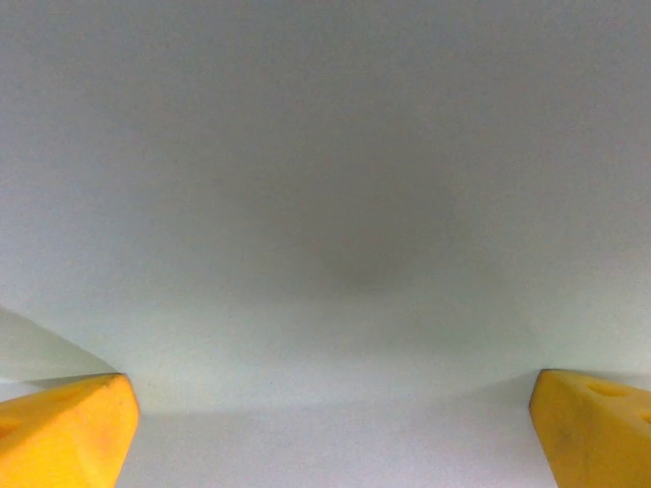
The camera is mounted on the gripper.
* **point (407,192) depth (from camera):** 0.070 m.
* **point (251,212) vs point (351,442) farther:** Point (351,442).
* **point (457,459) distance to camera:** 0.104 m.
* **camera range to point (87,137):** 0.065 m.
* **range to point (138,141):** 0.066 m.
